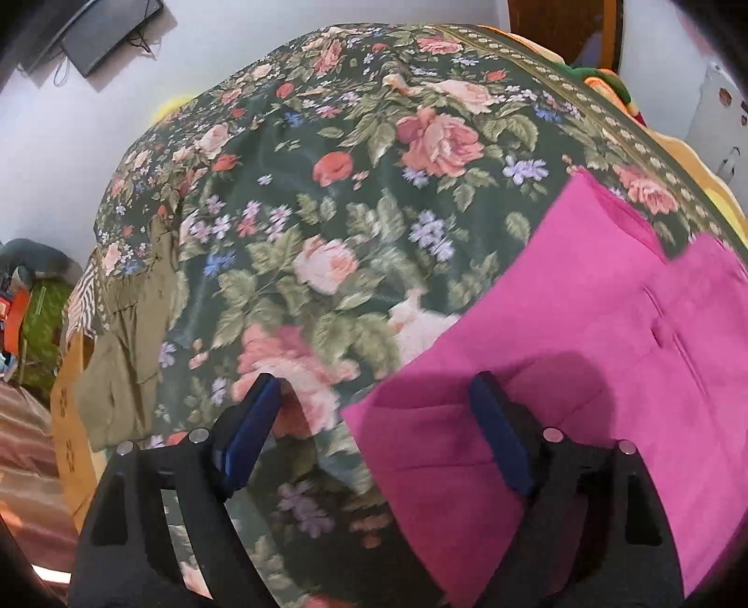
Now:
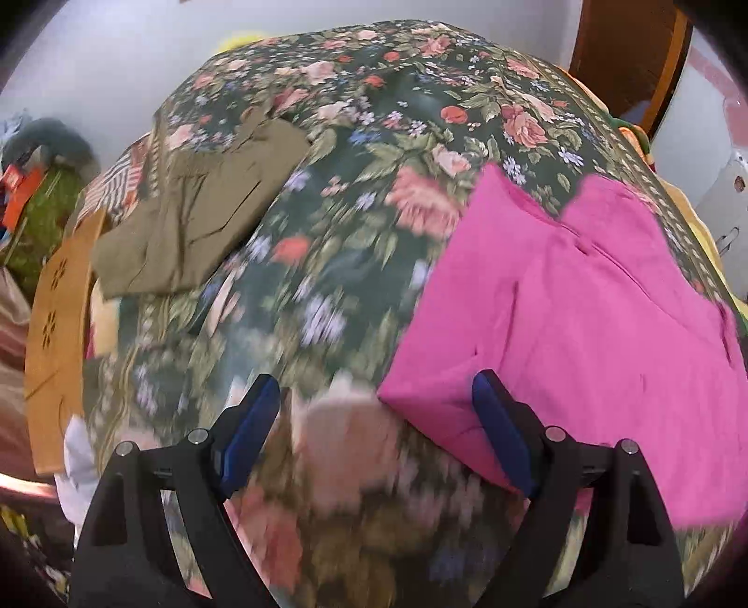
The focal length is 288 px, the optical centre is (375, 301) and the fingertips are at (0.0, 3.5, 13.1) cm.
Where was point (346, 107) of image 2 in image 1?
[192, 226]
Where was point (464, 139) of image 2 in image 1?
[348, 209]
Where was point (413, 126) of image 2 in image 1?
[273, 220]
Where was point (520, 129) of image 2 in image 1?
[436, 149]
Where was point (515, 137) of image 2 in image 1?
[430, 168]
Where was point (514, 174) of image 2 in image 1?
[432, 244]
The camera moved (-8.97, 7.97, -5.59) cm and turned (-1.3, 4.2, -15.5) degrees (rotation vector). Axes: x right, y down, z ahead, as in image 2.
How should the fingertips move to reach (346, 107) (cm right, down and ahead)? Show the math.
Same point in image 1: (192, 226)
Lens distortion: too large to triangulate
Depth ≈ 21.0 cm
Right of the camera ≈ -2.6 cm
Down from the camera ≈ -16.9 cm
From the fingertips = (right, down, depth) - fingertips = (-2.6, -16.9, 21.0) - (0.0, 3.5, 13.1) = (-2.6, -20.4, 7.9) cm
Would closing now pinch that exact spot? no
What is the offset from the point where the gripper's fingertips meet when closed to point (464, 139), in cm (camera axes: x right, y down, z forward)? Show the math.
Same point in image 1: (348, 209)
Lens distortion: too large to triangulate
Depth ≈ 21.1 cm
Right of the camera ≈ 7.7 cm
Down from the camera ≈ -13.9 cm
From the fingertips = (right, down, depth) - fingertips = (7.7, -13.9, 21.1) - (0.0, 3.5, 13.1) = (7.7, -17.4, 8.0) cm
Would closing now pinch that exact spot? no
